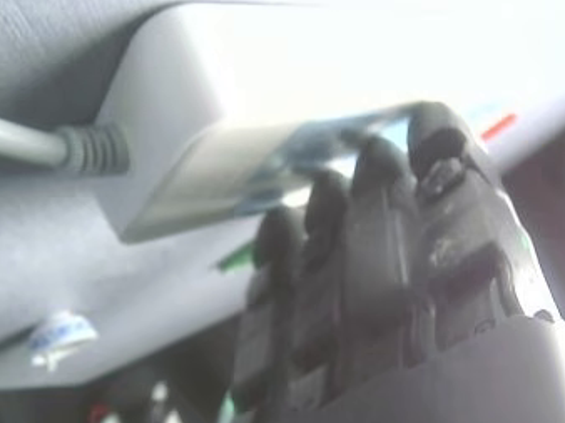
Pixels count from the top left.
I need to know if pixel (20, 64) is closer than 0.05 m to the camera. No.
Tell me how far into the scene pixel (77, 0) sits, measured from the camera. Approx. 11.5 cm.
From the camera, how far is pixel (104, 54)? Approx. 13.4 cm.
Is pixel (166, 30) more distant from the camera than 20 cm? No.
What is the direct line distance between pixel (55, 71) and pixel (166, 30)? Approx. 2.9 cm.
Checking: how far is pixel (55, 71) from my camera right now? Approx. 13.1 cm.
